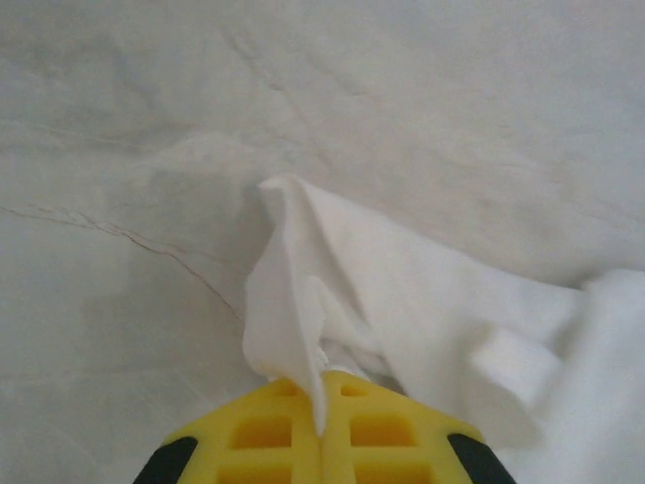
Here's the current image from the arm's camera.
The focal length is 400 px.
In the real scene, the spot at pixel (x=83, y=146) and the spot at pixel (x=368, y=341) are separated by 4.0 inches, point to point.
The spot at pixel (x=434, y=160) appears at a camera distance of 5.5 inches.
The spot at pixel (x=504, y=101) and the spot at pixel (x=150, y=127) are 4.9 inches apart.
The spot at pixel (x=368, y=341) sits 5.1 inches from the camera.
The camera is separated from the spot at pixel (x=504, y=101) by 5.8 inches.
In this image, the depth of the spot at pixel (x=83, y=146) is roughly 4.1 inches.
